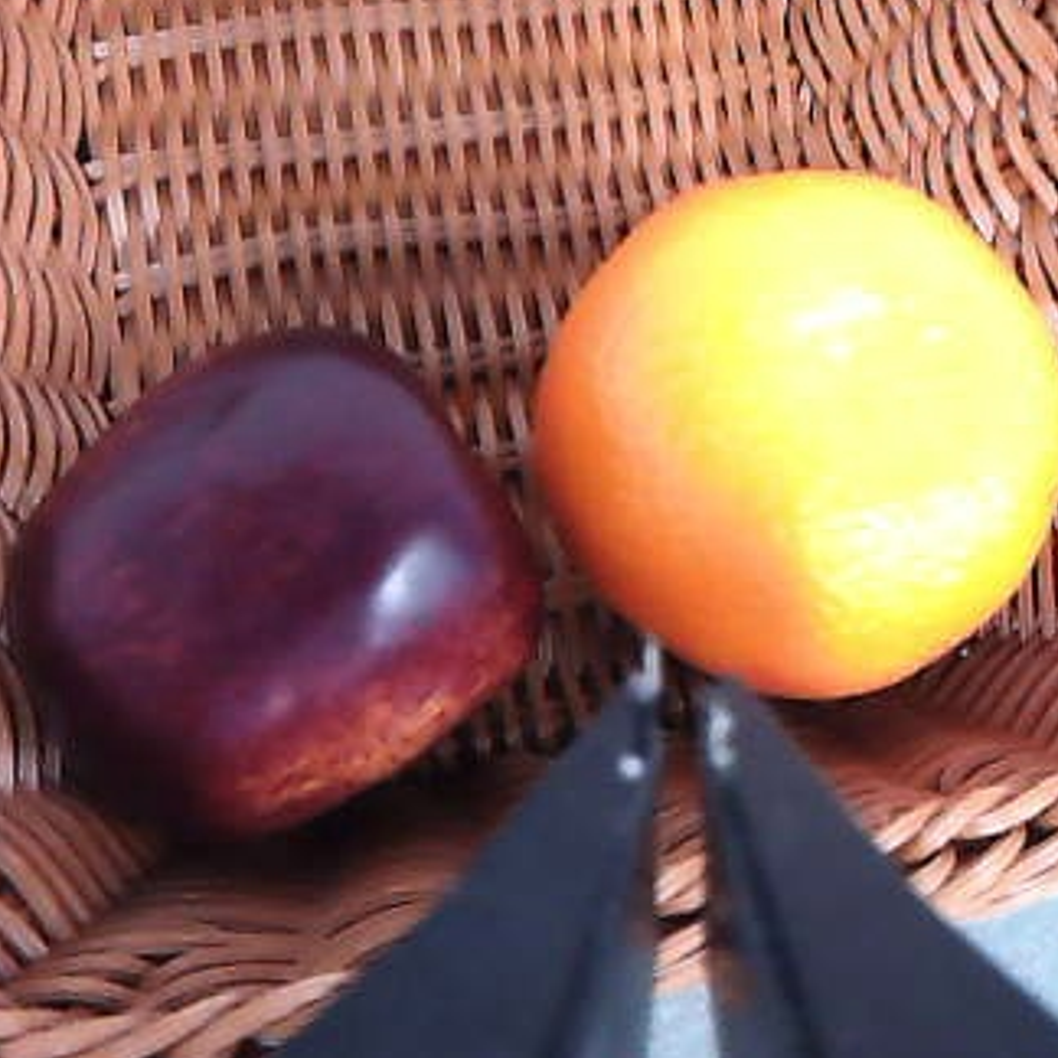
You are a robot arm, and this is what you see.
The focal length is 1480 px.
Input: depth of the apple at <279, 582>
(Unit: cm) No need to be exact.
Output: Around 17 centimetres
Input: Could you tell me the width of the apple at <279, 582>, in cm? No need to be exact.
Output: Around 6 centimetres
